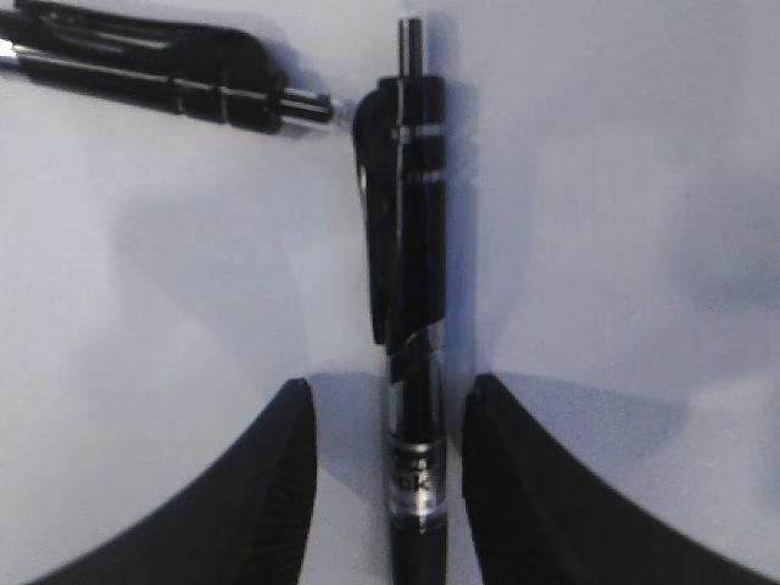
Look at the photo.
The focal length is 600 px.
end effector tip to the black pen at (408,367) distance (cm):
1.2
